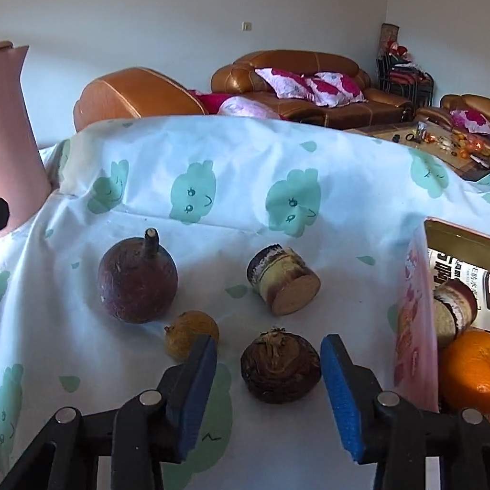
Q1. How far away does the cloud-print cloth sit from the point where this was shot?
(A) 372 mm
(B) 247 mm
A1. B

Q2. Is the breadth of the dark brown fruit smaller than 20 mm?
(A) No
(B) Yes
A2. A

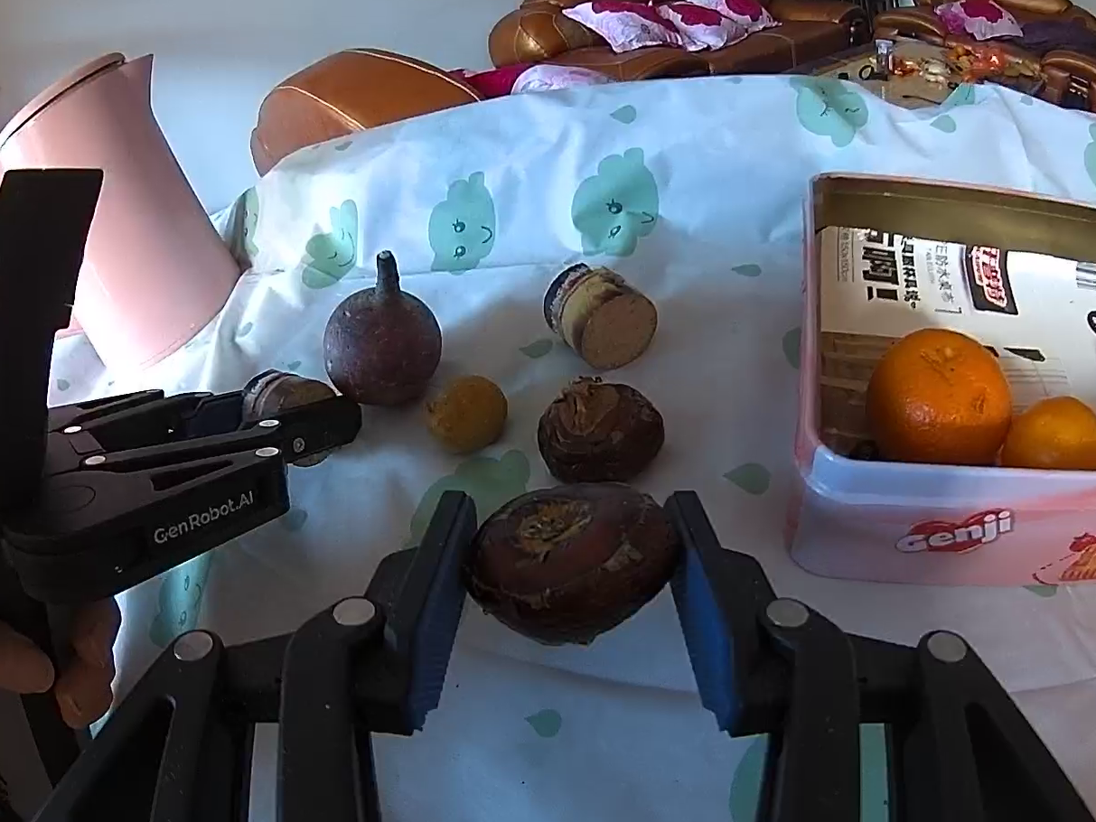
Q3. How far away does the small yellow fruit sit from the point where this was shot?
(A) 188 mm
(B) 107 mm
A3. A

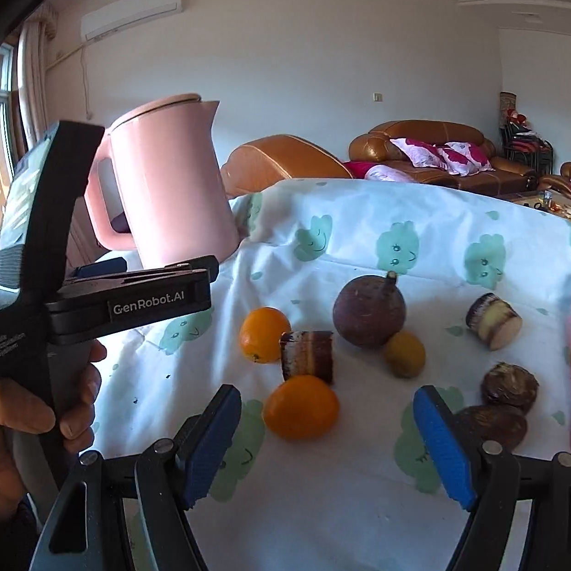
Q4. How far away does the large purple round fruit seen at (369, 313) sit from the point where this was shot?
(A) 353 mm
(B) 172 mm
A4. B

